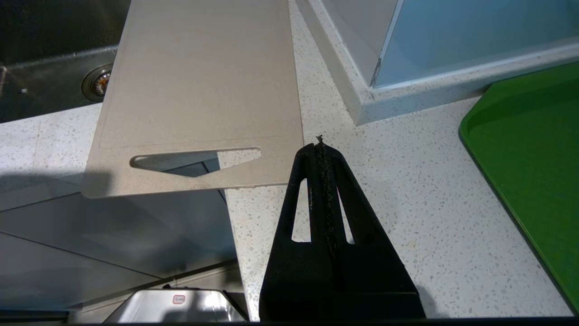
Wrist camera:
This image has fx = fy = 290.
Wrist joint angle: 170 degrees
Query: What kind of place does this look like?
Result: It looks like a kitchen counter next to a sink.
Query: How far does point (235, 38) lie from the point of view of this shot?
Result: ~0.427 m
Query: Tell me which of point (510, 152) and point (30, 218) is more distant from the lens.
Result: Point (30, 218)
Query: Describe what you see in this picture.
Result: A black gripper points over a pale speckled counter, with a flat tan board with a cut-out handle beside a metal sink on the left and a green tray on the right.
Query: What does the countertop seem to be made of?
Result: It seems to be made of a pale speckled stone or a stone-like composite.
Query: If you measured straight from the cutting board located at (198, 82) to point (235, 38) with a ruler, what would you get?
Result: ~0.094 m
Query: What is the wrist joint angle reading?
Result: 170 degrees
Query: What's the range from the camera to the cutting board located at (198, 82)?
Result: ~0.390 m
